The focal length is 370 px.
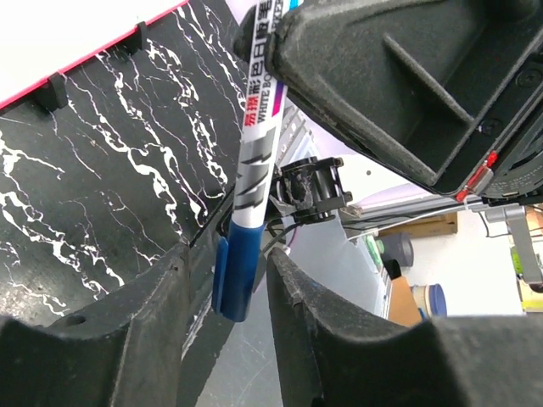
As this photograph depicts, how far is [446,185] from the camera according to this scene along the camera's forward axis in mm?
131

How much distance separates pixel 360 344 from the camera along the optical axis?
4.3 centimetres

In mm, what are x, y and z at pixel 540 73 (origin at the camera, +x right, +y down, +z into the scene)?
(85, -41, 126)

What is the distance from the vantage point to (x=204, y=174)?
50.0 cm

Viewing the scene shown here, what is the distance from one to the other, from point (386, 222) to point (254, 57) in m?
0.828

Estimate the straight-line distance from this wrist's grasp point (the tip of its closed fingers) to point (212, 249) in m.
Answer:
0.341

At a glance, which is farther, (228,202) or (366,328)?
(228,202)

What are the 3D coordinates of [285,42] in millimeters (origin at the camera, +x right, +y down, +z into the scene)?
(3, -36, 83)

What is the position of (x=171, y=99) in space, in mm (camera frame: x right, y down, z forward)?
(-133, -138, 478)

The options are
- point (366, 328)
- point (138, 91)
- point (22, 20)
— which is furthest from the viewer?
point (138, 91)

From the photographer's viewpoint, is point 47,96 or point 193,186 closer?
point 47,96

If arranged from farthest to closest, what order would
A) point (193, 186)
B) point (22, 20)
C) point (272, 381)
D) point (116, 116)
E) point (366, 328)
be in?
point (272, 381), point (193, 186), point (116, 116), point (22, 20), point (366, 328)

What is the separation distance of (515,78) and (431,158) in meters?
0.036

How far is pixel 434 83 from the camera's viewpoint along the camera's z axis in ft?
0.375

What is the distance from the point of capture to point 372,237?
39.35 inches

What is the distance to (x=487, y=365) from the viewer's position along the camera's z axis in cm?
3.3

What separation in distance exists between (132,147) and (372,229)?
0.640m

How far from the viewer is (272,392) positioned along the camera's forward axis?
52.2 centimetres

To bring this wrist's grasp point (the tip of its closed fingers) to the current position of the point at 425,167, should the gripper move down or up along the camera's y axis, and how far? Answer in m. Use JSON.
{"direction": "up", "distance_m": 0.031}

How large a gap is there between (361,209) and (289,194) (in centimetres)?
42.8

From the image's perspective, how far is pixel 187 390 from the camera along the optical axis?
1.298ft

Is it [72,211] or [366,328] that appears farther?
[72,211]

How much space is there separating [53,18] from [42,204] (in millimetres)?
158

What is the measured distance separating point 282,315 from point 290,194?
39.6 centimetres

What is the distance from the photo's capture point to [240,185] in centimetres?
10.6

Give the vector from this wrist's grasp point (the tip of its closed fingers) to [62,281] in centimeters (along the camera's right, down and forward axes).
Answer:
(-16.9, 5.0, 16.0)

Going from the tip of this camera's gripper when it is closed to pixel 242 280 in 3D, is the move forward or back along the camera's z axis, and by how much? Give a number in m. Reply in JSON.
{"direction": "back", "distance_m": 0.027}
